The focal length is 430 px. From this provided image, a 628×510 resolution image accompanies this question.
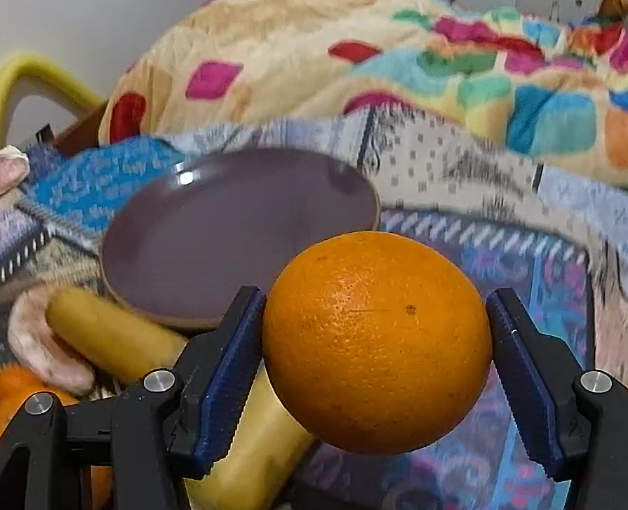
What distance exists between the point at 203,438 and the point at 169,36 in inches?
33.68

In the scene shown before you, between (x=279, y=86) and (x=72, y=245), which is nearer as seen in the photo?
(x=72, y=245)

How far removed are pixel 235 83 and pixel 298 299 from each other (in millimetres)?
576

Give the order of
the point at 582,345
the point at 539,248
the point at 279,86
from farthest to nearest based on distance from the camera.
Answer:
the point at 279,86 → the point at 539,248 → the point at 582,345

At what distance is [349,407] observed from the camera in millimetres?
94

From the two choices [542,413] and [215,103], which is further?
[215,103]

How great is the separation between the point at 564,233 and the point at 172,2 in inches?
73.76

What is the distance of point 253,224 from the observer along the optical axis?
12.07 inches

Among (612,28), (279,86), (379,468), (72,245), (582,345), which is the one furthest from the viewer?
(612,28)

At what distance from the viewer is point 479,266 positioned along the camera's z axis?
10.01 inches

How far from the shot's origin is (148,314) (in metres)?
0.231

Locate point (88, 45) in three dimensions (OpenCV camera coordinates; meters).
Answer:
(-0.834, -0.697, 1.271)

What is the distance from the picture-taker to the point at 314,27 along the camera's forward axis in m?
0.751

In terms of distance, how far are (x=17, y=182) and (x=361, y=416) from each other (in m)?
0.259

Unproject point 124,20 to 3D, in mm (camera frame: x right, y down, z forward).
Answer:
(-764, -856, 1383)

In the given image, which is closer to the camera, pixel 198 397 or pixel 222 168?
pixel 198 397

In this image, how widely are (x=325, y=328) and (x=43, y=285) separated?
284 millimetres

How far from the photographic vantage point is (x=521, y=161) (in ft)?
1.428

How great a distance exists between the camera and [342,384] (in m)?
0.094

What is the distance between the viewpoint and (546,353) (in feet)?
0.263

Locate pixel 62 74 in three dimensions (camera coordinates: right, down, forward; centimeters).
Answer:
(-86.2, -55.0, 117.9)

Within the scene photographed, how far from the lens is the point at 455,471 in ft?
0.546

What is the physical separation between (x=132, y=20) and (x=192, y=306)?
1630mm
